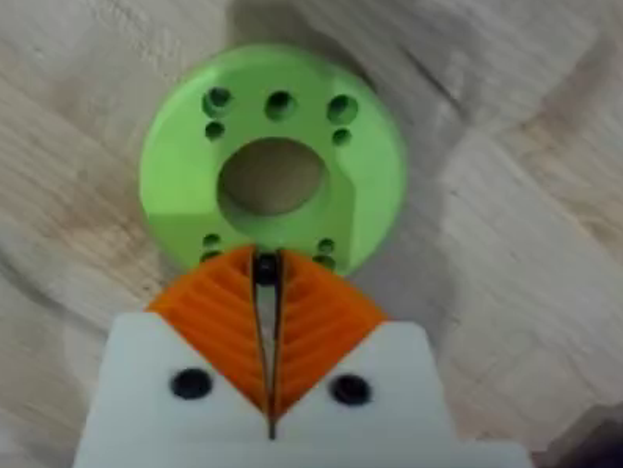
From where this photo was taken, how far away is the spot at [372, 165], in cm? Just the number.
18.9
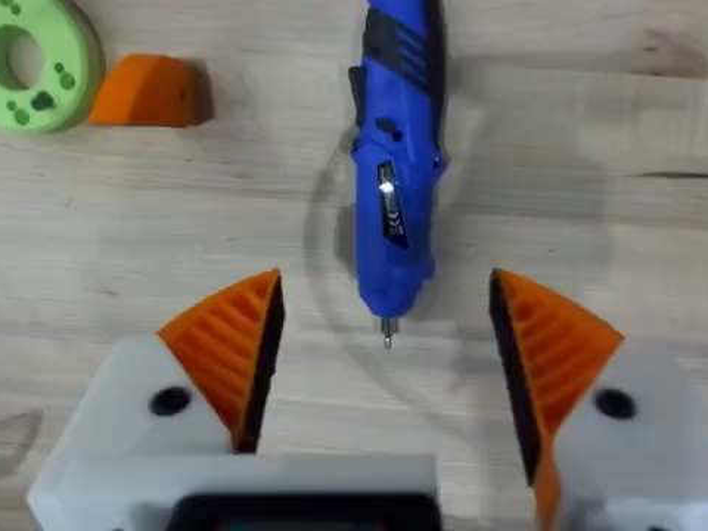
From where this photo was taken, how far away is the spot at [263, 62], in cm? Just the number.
33.9
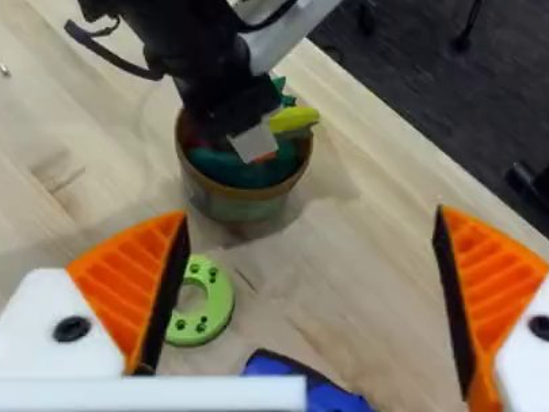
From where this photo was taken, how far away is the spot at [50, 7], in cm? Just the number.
68.4
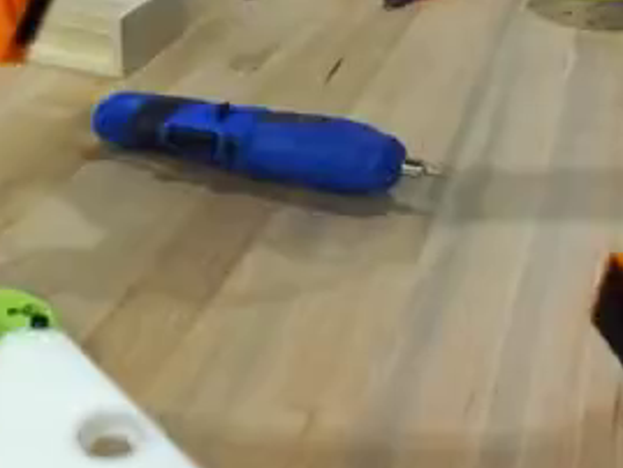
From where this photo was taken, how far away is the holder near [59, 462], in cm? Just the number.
10.2
